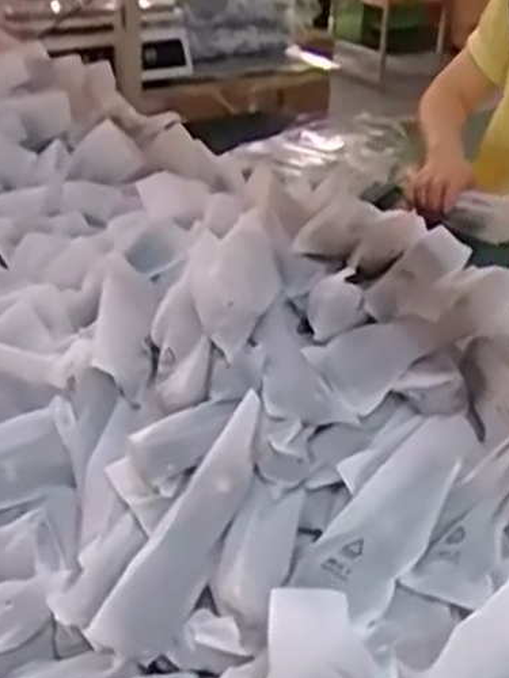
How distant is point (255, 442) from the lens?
0.546m

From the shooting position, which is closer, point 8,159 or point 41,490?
point 41,490

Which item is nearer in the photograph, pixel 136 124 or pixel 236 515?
pixel 236 515

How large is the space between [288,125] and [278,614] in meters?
1.047

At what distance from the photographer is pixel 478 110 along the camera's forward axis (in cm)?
149.8

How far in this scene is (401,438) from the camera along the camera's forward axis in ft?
1.839

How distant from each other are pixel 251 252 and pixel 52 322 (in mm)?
197

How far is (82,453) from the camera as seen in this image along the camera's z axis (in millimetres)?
625

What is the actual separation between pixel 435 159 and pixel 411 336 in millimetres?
679

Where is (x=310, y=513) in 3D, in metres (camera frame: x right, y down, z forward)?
(0.032, 0.100, 0.553)

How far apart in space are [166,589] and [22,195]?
20.22 inches

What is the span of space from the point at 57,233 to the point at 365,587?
0.466m

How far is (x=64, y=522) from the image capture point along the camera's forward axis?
592 mm

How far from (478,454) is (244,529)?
0.143m

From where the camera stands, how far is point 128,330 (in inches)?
25.63

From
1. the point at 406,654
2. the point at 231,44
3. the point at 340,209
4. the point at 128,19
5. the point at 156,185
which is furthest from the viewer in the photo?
the point at 231,44

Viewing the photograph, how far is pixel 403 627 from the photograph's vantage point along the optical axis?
49.4cm

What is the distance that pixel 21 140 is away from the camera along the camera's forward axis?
3.255 feet

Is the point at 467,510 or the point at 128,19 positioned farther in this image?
the point at 128,19

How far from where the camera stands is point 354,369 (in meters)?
0.604

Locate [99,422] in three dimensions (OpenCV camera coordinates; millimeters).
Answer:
(-101, 54, 626)

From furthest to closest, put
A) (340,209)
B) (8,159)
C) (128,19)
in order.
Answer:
(128,19) → (8,159) → (340,209)

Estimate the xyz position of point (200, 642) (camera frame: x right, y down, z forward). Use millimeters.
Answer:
(-28, 154, 490)
